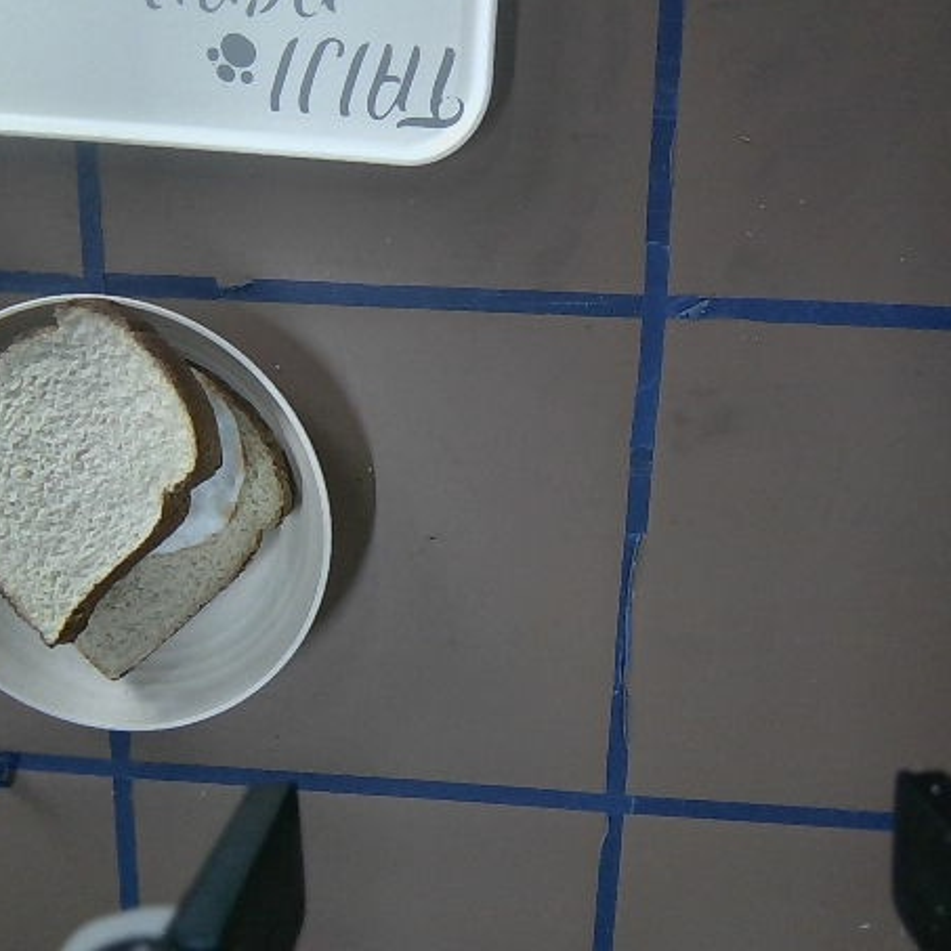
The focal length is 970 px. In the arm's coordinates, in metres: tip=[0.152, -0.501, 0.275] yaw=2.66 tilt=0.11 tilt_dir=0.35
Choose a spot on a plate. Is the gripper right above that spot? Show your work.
Plate: at (246, 635)
Spot straight below the gripper: (591, 471)
Offset right in the image ≈ -0.161 m
Offset up in the image ≈ -0.076 m
Image right, in the arm's axes = (cos(yaw), sin(yaw)) = (cos(2.66), sin(2.66)) = (-0.886, 0.463)
Image up, in the arm's axes = (-sin(yaw), cos(yaw)) = (-0.463, -0.886)
Move = offset right * image right + offset up * image up = -0.161 * (-0.886, 0.463) + (-0.076) * (-0.463, -0.886) = (0.178, -0.007) m
Target = tip + move = (0.152, -0.501) + (0.178, -0.007) = (0.330, -0.508) m
Length of the move = sqrt(0.178^2 + (-0.007)^2) = 0.178 m
Lined up (within 0.02 m)? 0.178 >= 0.02, so no
